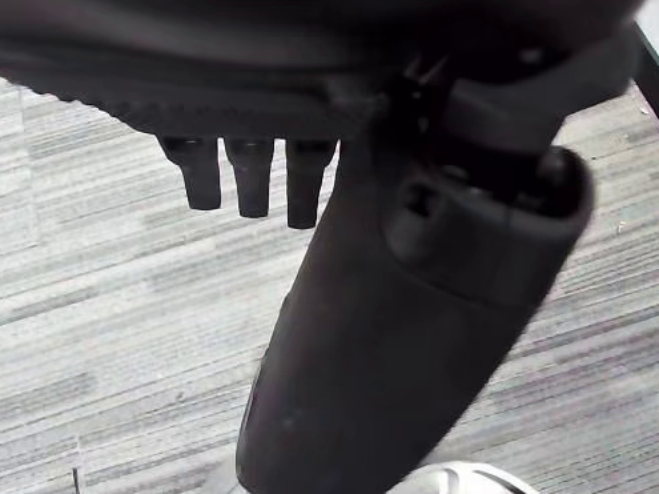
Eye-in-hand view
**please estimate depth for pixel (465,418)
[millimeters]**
551

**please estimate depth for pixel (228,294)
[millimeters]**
589

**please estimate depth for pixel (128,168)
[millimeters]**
647

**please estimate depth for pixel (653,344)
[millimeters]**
591

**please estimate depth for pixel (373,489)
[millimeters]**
134

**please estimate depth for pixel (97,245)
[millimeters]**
603

